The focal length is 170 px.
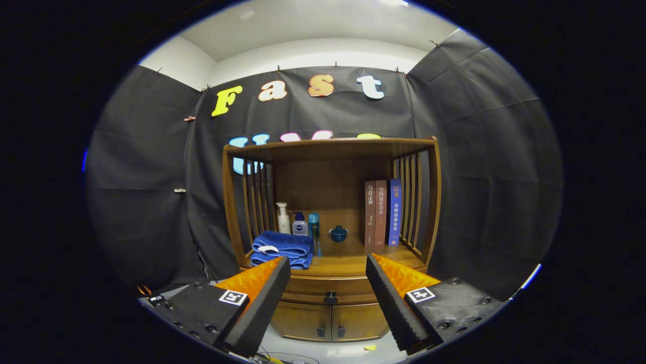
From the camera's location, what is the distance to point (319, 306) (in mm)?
346

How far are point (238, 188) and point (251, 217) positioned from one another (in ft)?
2.058

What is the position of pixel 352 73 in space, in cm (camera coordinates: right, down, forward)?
(22.8, -118.0, 110.3)

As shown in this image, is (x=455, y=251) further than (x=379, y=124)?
No

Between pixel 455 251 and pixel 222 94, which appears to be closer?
pixel 455 251

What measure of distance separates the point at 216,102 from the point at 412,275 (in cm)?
175.7

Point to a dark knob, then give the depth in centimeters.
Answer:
(330, 298), 34.0 centimeters

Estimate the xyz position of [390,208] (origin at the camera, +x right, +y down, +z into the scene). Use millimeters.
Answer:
(217, 74, 529)

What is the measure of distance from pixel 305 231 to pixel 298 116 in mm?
926

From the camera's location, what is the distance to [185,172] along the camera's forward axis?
3.208 feet

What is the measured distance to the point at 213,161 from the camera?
1.044 metres

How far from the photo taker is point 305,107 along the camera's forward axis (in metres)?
1.086

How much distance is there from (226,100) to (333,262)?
1.619 m

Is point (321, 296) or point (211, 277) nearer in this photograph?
point (321, 296)

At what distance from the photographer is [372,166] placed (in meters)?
0.690

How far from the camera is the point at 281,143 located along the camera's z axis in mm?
367

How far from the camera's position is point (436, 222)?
340 mm

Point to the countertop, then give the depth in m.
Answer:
(348, 264), 0.432 m

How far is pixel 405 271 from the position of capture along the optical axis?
99 mm
